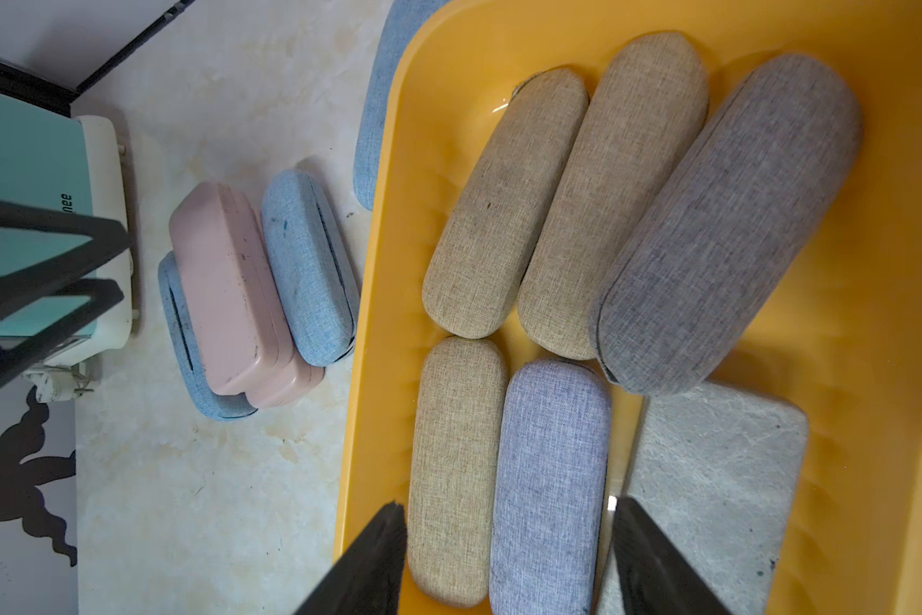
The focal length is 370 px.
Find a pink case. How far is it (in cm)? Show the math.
Pixel: (240, 325)
Edge pixels: (203, 182), (257, 387)
Span in the image = sqrt((257 - 203)**2 + (387 - 182)**2) = 212 px
Physical span ~ 17.1 cm
Distance = focal length * physical span / span in the image = 370 * 17.1 / 212 = 29.8 cm
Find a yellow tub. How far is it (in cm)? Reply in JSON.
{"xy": [854, 341], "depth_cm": 16.3}
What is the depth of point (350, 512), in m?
0.221
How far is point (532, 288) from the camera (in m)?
0.207
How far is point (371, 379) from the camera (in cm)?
22.3
